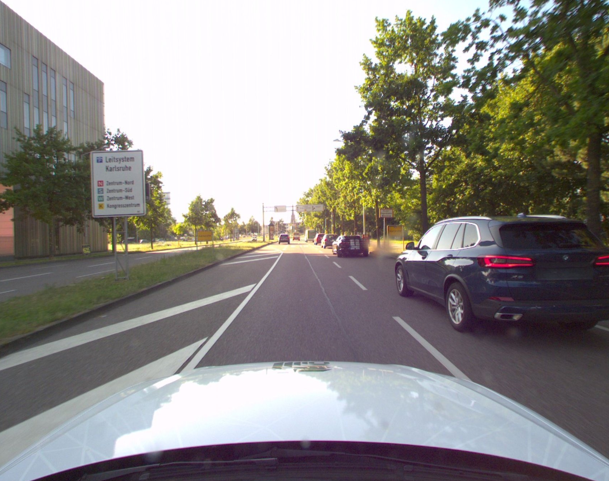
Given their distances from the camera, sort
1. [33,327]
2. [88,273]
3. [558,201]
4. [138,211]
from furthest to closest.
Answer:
[558,201] → [88,273] → [138,211] → [33,327]

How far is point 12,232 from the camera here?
104 ft

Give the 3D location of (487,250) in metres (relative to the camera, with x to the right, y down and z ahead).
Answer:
(2.48, 0.13, 4.79)

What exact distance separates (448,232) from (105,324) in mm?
6185

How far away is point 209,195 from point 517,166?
196 ft

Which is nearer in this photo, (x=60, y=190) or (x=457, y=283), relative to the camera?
(x=457, y=283)

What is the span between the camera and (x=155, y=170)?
3941 cm

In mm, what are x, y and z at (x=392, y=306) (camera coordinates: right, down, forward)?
(1788, 1325, 7186)

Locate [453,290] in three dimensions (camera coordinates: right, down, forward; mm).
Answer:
(2302, 760, 5494)

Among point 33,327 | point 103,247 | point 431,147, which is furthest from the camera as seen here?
point 103,247

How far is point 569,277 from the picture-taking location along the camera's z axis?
13.4 ft

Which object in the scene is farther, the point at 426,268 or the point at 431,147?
the point at 431,147

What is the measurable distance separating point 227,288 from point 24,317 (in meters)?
4.78

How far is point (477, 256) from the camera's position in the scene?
483 centimetres

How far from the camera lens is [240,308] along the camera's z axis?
23.6 feet

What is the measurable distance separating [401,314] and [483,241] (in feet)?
7.25

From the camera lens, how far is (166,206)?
48.6 m

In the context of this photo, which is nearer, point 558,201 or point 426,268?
point 426,268

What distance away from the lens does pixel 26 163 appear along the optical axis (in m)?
26.0

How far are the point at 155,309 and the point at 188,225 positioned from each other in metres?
63.0

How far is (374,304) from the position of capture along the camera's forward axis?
7338 mm

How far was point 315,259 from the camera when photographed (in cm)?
2041

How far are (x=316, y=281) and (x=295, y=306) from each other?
3858 mm
